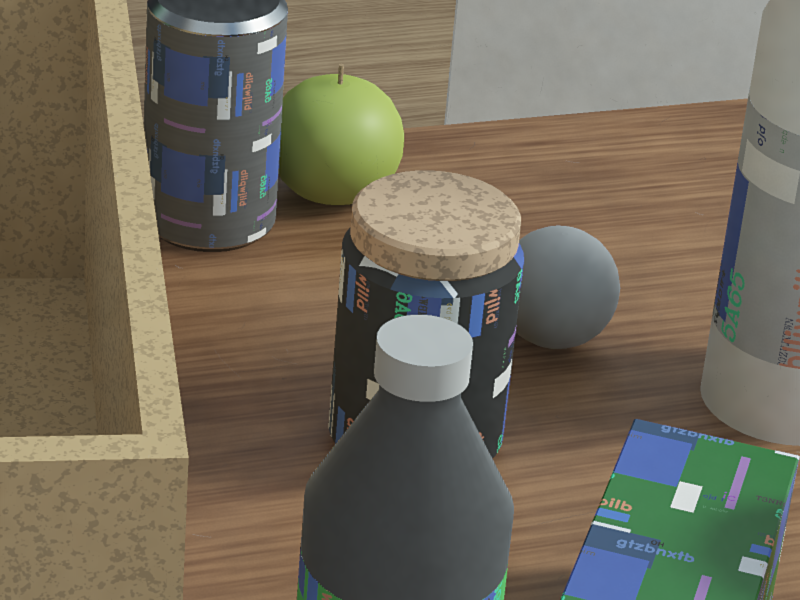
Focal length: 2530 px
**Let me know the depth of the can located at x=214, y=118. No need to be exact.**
About 118 cm.

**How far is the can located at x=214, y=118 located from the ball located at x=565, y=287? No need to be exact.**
About 19 cm.

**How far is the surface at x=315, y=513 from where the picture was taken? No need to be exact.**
About 80 cm.

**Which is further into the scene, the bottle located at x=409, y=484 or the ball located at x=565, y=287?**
The ball.

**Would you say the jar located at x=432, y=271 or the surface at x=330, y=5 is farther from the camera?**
The surface at x=330, y=5.

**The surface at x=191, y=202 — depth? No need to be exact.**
About 121 cm.

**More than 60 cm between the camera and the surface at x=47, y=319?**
Yep.

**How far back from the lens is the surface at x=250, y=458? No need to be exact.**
About 108 cm.

